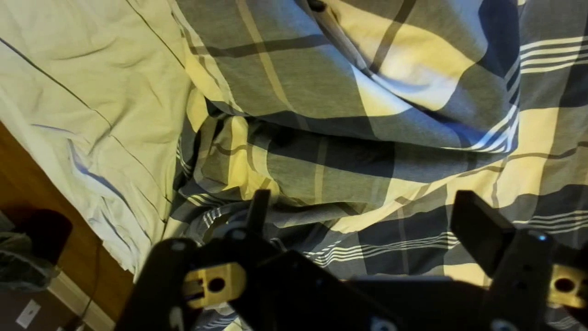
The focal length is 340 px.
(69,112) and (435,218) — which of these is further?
(435,218)

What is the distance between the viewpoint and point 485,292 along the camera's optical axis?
0.081 m

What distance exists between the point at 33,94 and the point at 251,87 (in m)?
0.350

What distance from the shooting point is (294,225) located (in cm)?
44.9

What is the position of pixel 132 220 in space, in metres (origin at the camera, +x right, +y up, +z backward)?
(-0.295, -0.097, -0.607)

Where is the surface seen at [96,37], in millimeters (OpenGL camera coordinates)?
(-248, 159, -417)

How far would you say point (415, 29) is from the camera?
0.294 m

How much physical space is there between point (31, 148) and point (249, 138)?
37.6 centimetres

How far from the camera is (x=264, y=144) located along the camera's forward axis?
391mm

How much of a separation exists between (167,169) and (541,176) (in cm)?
58.0

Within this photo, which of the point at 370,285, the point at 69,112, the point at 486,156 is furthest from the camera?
the point at 69,112

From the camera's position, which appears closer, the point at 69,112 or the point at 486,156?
the point at 486,156

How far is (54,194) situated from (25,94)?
1320mm

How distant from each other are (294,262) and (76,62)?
1.558 feet

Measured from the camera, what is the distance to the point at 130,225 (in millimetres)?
613

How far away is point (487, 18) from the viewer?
29.5 cm

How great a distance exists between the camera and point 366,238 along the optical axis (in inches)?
23.83

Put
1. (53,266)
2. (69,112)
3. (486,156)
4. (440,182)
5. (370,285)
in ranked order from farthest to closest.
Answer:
(53,266)
(69,112)
(440,182)
(486,156)
(370,285)

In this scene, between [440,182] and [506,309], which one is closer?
[506,309]

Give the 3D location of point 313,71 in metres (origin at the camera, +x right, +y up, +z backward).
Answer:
(0.015, 0.085, -0.301)

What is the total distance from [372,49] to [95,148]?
17.40 inches

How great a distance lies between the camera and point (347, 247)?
623 millimetres

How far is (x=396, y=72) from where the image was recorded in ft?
1.012
